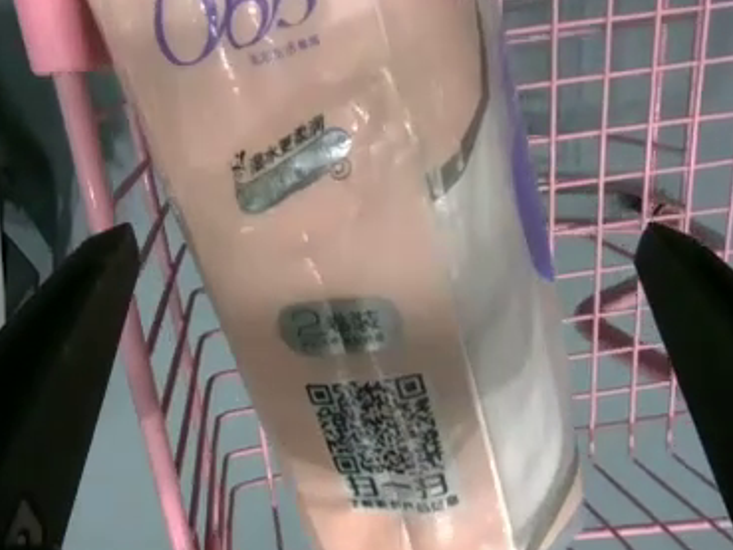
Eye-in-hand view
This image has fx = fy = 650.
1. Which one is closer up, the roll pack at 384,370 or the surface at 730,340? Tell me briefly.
The surface at 730,340, it seems.
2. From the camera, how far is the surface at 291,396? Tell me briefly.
Approximately 0.148 meters.
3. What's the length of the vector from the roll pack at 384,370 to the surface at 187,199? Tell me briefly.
Close to 0.056 meters.
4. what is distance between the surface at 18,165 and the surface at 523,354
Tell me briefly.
My estimate is 0.516 meters.
